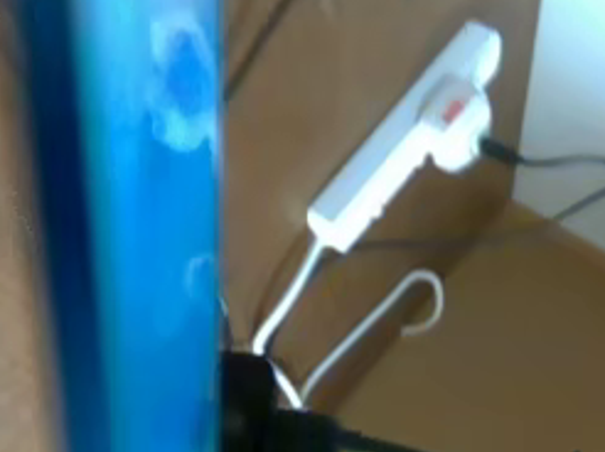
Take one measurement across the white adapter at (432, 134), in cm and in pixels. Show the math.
Actual span ≈ 19.9 cm
Edges: (335, 250), (500, 55)
Span in the image = √((500 − 335)² + (250 − 55)²) = 255 px
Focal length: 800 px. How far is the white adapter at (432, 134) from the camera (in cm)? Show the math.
Distance = focal length × actual span / span in the image = 800 × 19.9 / 255 = 62.4 cm
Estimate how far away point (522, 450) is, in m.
0.87
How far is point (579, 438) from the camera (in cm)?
86.3
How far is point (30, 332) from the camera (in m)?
0.42
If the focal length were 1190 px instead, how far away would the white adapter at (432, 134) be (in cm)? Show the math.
Distance = focal length × actual span / span in the image = 1190 × 19.9 / 255 = 92.9 cm
